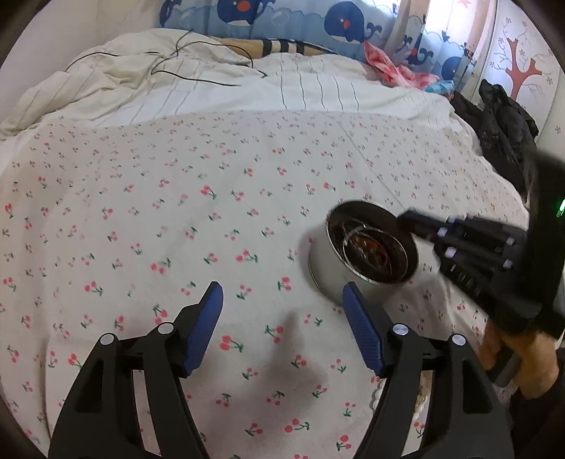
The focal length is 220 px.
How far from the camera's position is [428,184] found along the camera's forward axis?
0.318 meters

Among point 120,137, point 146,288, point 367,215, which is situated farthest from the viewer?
point 120,137

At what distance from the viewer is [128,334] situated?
13.3 centimetres

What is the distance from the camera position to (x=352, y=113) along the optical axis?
44.2 cm

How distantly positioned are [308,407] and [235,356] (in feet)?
0.232

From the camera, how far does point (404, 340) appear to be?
6.6cm

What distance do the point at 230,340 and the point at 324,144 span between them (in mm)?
319

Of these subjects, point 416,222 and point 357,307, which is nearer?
point 357,307

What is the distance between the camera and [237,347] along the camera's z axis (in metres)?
0.148

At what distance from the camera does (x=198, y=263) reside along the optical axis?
0.181 metres

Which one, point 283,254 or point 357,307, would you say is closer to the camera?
point 357,307

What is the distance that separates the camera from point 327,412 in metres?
0.122

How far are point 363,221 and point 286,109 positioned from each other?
1.059 ft

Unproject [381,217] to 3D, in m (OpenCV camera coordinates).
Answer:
(0.106, -0.014, 0.213)

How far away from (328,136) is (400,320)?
31.0cm

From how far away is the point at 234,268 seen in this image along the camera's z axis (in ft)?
0.607

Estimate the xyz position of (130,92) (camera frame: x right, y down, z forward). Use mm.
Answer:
(-417, -384, 402)

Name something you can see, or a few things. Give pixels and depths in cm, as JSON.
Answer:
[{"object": "round metal tin", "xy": [328, 261], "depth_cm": 17.0}, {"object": "rumpled striped duvet", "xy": [212, 88], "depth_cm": 43.2}, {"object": "cherry-print sheet", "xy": [177, 212], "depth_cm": 20.4}]
